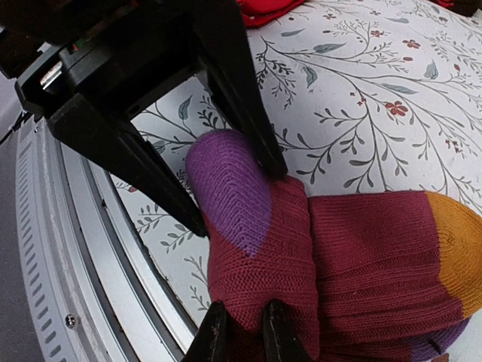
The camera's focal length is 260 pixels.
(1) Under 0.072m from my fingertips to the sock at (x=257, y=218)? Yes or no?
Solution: Yes.
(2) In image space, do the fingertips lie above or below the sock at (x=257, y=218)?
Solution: Below.
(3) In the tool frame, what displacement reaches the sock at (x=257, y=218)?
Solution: 0.004m to the right, 0.036m up and 0.014m forward.
